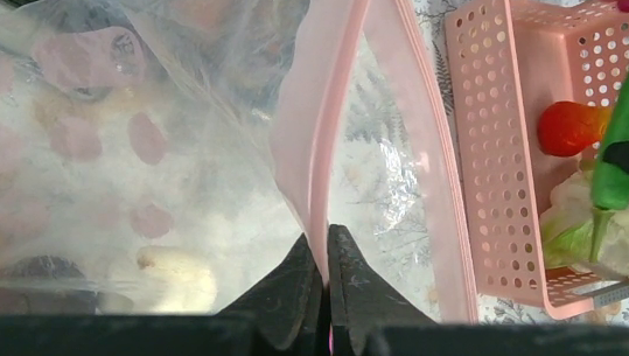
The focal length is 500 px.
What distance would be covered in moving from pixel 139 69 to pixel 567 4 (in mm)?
419

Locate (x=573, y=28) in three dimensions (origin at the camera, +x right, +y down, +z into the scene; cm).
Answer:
(29.4, -16.9, 55.1)

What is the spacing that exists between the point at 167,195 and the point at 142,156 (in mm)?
30

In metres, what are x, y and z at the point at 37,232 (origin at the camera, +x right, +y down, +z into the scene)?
(-0.166, 0.033, 0.308)

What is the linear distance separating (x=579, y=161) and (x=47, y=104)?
51.7 cm

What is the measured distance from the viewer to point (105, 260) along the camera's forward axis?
0.323m

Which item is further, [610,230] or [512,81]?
[610,230]

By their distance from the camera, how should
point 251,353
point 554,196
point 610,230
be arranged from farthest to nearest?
point 554,196 > point 610,230 > point 251,353

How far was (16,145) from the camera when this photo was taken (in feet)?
1.000

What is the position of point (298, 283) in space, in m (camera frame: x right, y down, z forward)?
(-0.003, 0.020, 0.098)

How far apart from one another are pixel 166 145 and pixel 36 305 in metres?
0.123

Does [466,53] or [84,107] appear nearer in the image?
[84,107]

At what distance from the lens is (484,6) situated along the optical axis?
426 millimetres

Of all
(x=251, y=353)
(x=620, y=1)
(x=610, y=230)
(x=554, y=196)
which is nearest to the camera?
(x=251, y=353)

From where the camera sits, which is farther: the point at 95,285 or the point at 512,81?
the point at 512,81

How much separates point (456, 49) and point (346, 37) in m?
0.374

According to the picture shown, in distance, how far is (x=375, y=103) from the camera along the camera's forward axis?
0.430 meters

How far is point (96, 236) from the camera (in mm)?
323

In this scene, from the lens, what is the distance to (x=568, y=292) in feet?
1.400

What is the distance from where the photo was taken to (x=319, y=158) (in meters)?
0.124

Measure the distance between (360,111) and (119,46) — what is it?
0.636 feet

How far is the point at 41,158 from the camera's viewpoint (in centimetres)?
31.1

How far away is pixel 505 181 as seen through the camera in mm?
417
